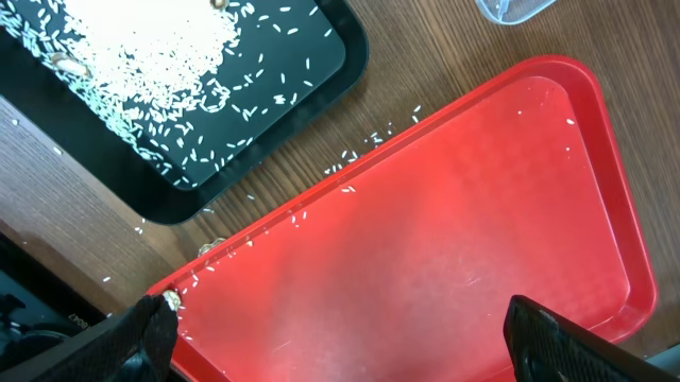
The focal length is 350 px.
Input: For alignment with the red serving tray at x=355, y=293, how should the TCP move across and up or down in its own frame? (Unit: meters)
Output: 0.014 m to the right, 0.145 m down
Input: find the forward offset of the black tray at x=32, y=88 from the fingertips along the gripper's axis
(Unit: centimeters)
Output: approx. 15.1 cm
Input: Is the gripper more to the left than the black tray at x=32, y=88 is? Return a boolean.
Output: false
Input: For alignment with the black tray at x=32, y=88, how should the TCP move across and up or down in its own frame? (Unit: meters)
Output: 0.194 m to the left, 0.036 m up
